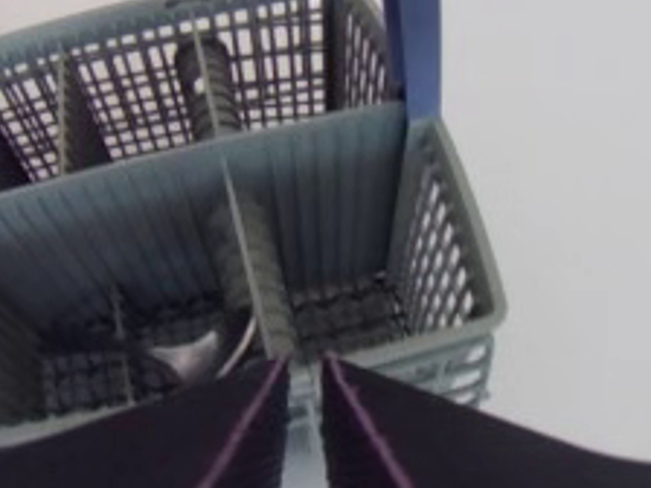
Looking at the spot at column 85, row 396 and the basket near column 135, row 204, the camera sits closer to the basket near column 135, row 204.
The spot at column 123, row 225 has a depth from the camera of 7.9 inches.
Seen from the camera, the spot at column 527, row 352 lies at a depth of 10.8 inches.
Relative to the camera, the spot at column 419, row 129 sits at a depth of 7.4 inches.
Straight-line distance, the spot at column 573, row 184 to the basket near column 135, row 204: 8.7 inches.
